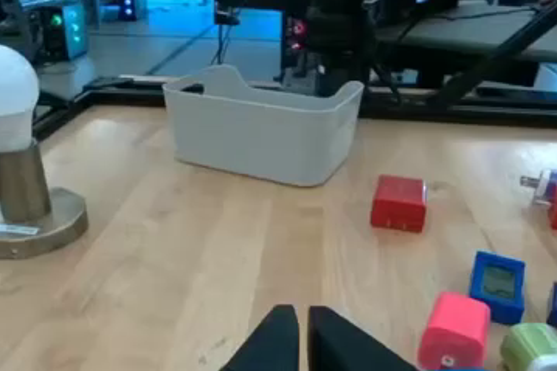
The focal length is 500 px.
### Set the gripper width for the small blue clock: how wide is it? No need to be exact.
35 mm

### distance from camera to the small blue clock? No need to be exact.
372 mm

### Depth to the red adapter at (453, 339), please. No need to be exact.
285 mm

